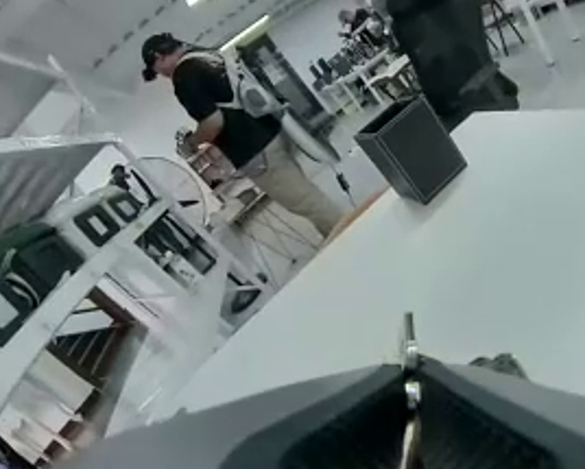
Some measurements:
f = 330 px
Which is at a greater distance from the camera, point x=247, y=11 or point x=140, y=33? Answer: point x=247, y=11
What is the depth value of point x=223, y=64? Answer: ~5.3 ft
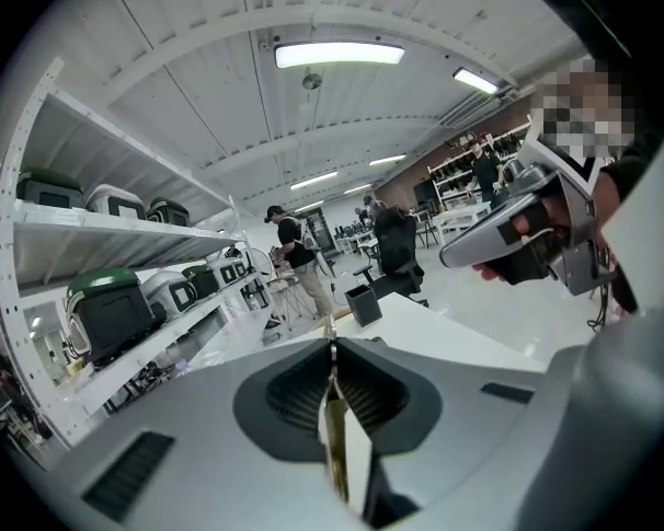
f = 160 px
Which is at a greater distance from the camera, point x=467, y=296 or point x=461, y=151? Answer: point x=461, y=151
What is the depth value of point x=197, y=310? Answer: ~2.0 ft
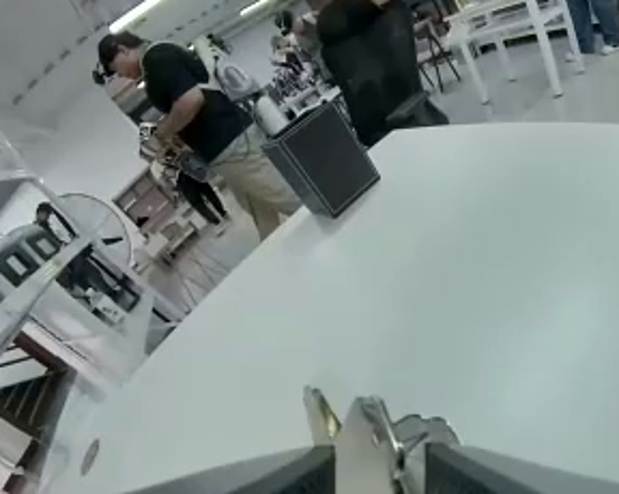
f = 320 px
Which is at a greater distance from the camera, point x=362, y=267 or point x=551, y=99? Answer: point x=551, y=99
What is the depth value of point x=568, y=198? Answer: ~0.6 ft
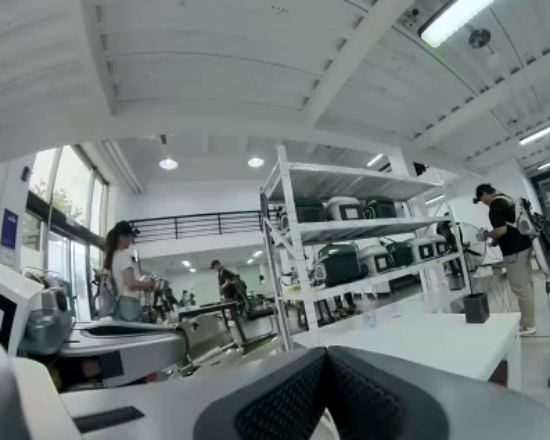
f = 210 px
Which is at a greater distance from the camera, point x=506, y=161 or point x=184, y=235? Answer: point x=184, y=235
What is the depth value of point x=337, y=183? Answer: ~5.4 ft
